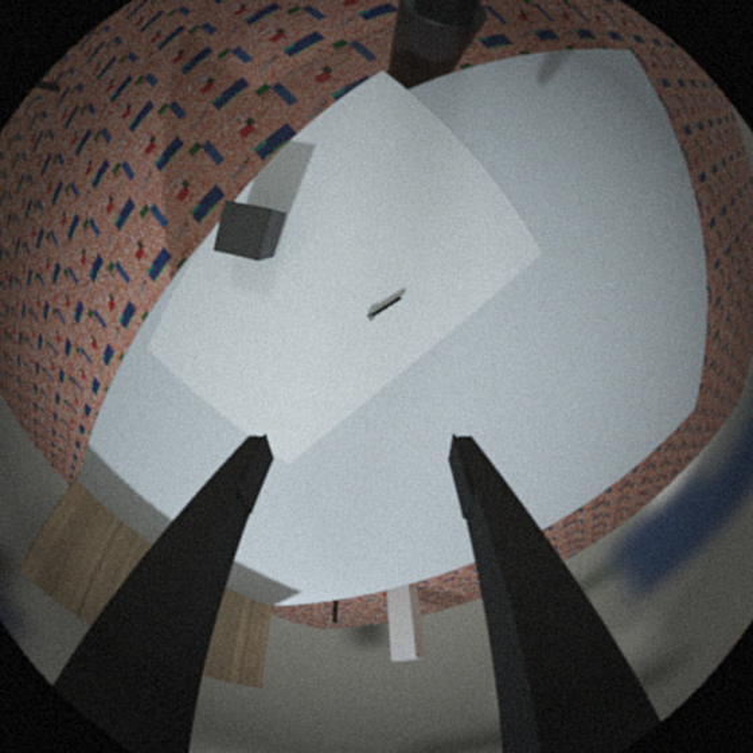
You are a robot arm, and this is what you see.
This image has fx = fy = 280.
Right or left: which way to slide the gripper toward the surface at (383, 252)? right
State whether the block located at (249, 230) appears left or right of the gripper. left
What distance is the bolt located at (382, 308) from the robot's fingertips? 17.4cm
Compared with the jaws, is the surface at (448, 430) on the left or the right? right
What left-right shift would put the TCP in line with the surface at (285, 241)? 7.8cm left
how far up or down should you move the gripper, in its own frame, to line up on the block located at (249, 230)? 9.4cm up
